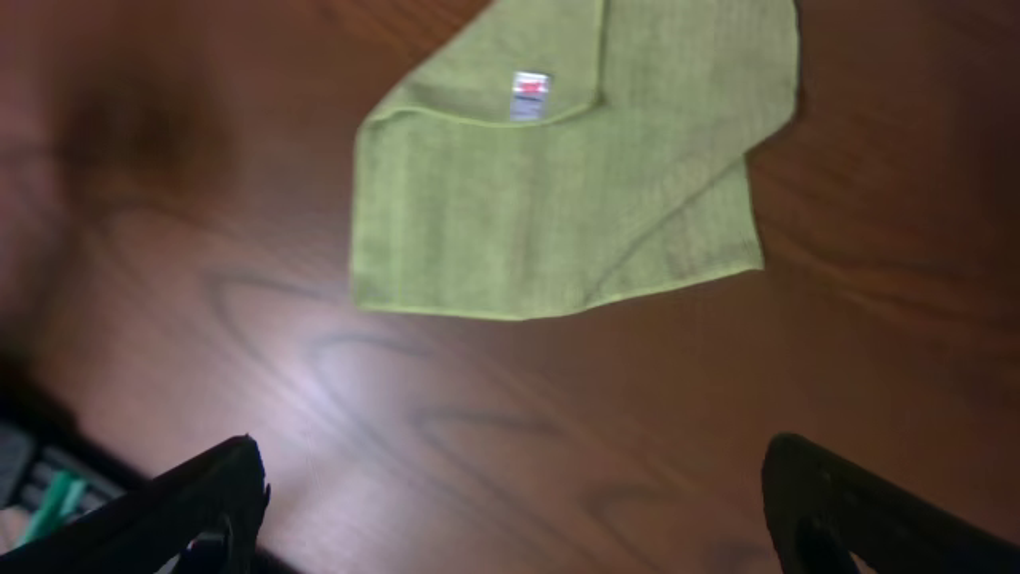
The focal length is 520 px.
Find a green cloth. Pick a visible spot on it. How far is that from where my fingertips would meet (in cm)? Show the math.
Where the fingertips would meet: at (504, 474), depth: about 9.5 cm
Green cloth: at (561, 214), depth: about 36.7 cm
Forward = object depth - fingertip depth = 36.7 - 9.5 = 27.2 cm
Right of the fingertips: about 4.0 cm
Down from the fingertips: about -8.4 cm
Distance = sqrt(forward^2 + right^2 + down^2) = sqrt(27.2^2 + 4.0^2 + (-8.4)^2) = 28.7 cm
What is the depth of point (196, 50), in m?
0.396
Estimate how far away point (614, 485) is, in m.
0.367
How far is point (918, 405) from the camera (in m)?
0.344
